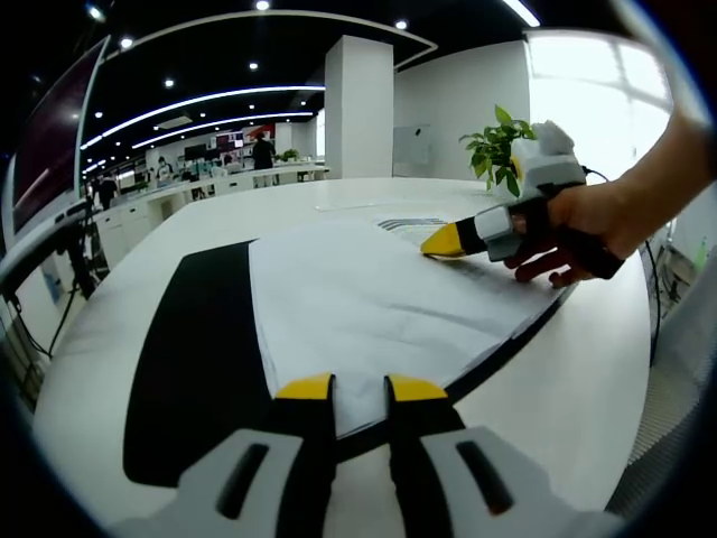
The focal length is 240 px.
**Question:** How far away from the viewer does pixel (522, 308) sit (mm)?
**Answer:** Around 161 millimetres.

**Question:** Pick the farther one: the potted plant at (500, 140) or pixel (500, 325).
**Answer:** The potted plant at (500, 140).

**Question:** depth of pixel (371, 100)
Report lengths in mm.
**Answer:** Around 2405 millimetres.

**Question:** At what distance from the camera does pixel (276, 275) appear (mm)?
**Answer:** Around 229 millimetres.

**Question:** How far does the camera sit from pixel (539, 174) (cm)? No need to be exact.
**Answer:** Around 14 centimetres.

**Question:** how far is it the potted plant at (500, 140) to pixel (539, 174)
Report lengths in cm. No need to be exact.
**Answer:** Around 78 centimetres.

